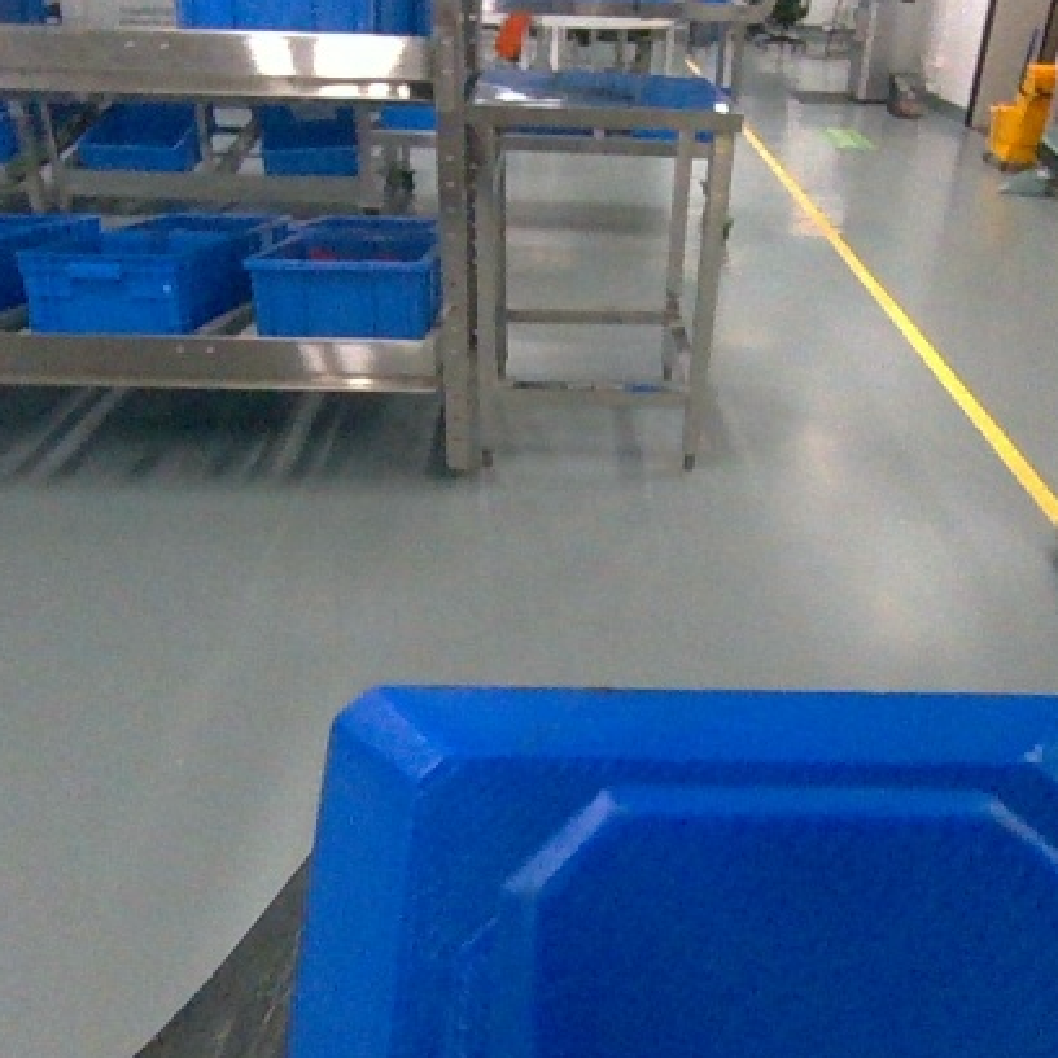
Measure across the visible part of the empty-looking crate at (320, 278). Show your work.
Real size ~ 35.9 cm
Opposite edges: (252, 278), (439, 278)
Apparent size = 439 - 252 = 187 px
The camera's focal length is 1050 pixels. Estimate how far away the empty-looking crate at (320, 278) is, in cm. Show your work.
Distance = focal length * real size / apparent size = 1050 * 35.9 / 187 = 201.6 cm
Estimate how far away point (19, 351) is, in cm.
202.7
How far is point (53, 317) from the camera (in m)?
2.060
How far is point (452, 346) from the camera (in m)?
2.189
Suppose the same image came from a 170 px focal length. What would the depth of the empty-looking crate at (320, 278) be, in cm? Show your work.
Distance = focal length * real size / apparent size = 170 * 35.9 / 187 = 32.6 cm
